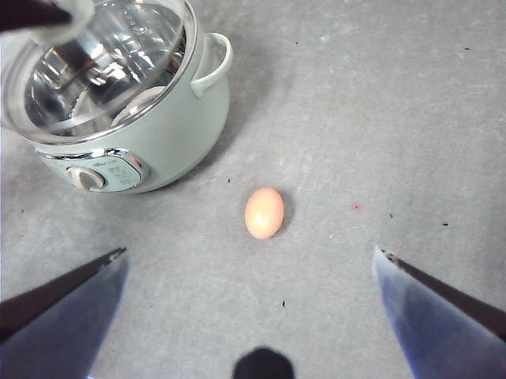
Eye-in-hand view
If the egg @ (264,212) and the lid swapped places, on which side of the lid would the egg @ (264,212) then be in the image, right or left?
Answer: Left.
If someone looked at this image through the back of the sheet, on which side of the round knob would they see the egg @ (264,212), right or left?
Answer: Left.
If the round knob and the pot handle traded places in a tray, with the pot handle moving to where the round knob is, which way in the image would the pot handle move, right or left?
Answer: Left.
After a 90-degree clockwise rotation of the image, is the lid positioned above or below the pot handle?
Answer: Above.
